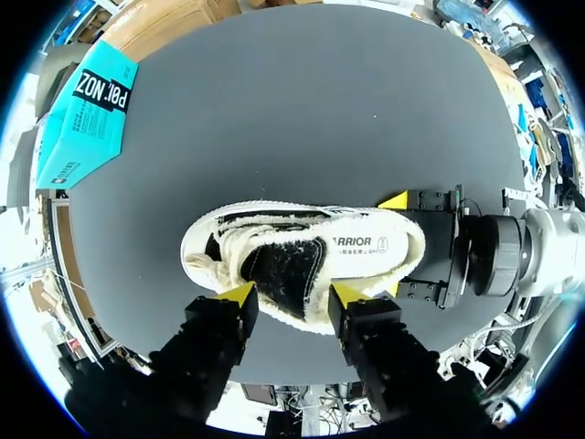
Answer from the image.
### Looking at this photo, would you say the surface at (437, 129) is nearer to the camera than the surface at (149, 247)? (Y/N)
Y.

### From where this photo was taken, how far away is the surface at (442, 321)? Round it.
Approx. 0.21 meters.

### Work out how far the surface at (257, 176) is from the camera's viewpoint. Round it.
Approx. 0.22 meters.

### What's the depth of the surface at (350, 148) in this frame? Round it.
Approx. 0.21 meters.

